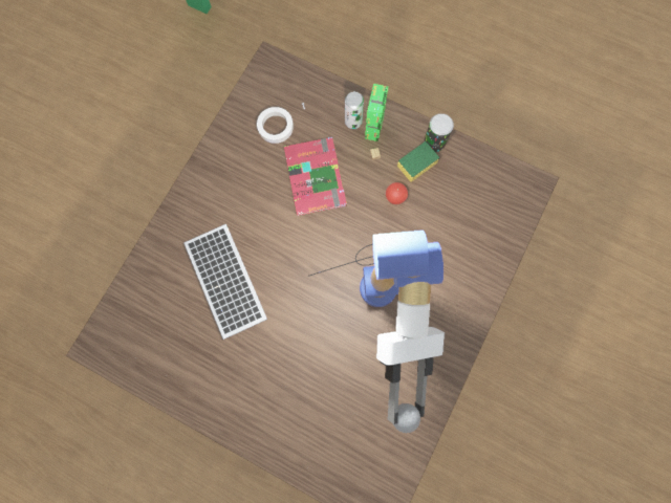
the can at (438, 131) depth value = 1.5 metres
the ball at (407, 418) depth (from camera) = 1.0 metres
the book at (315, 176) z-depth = 1.6 metres
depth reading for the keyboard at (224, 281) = 1.5 metres
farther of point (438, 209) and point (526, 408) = Point (526, 408)
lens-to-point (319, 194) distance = 1.5 metres
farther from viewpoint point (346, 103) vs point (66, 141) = Point (66, 141)
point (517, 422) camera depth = 2.1 metres
